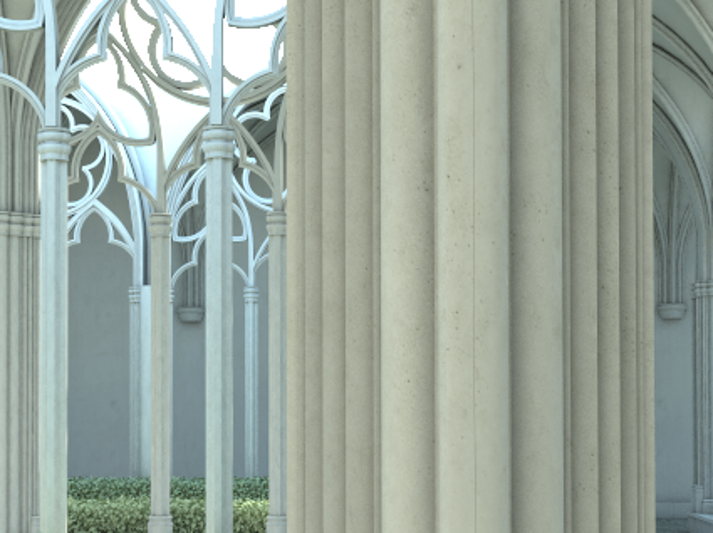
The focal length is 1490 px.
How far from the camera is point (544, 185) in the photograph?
2.68 m

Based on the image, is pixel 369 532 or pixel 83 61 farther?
pixel 83 61

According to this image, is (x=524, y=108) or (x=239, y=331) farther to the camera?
(x=239, y=331)

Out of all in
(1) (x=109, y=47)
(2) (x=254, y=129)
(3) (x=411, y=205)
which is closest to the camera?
(3) (x=411, y=205)

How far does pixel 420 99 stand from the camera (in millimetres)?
2696

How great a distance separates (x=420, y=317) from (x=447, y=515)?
0.36 m

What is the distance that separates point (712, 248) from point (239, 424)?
32.3 feet

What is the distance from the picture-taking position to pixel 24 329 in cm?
1604

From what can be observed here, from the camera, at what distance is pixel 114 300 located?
28.9m

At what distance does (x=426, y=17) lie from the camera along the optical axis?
8.90 ft

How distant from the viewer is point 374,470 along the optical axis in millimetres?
2701

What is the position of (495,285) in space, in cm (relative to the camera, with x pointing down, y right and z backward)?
(3, 24, -258)

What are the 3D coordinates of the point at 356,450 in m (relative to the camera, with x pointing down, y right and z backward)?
(0.34, 0.00, -2.74)

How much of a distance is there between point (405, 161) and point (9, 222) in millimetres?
13894

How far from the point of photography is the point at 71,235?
29.1 metres

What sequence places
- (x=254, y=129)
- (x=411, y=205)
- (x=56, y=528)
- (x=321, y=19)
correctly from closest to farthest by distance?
(x=411, y=205) < (x=321, y=19) < (x=56, y=528) < (x=254, y=129)

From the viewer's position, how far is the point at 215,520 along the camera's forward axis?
11182mm

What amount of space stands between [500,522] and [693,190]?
22.1m

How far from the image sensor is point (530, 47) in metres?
2.70

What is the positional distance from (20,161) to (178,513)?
13.8 ft

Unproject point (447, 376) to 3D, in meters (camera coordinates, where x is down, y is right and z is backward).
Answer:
(0.19, 0.16, -2.57)

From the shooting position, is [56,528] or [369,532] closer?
[369,532]

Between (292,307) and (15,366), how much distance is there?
13.5 m
